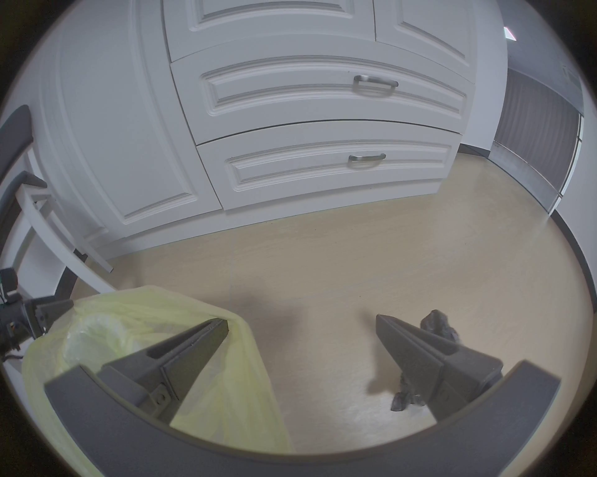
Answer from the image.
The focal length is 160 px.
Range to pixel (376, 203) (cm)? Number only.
50
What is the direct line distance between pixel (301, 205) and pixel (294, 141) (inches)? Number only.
7
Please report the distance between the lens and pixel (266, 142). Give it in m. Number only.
0.31
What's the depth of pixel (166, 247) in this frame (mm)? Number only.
455
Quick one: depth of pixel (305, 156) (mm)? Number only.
351
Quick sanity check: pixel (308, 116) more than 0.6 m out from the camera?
no
